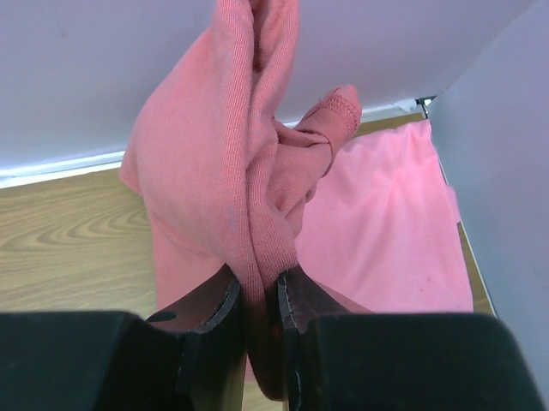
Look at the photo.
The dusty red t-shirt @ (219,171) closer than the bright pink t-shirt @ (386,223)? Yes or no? Yes.
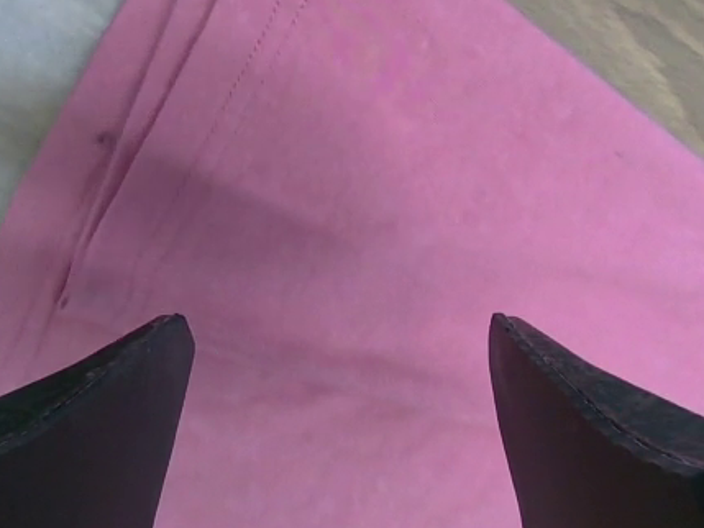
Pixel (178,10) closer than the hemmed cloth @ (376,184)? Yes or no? Yes.
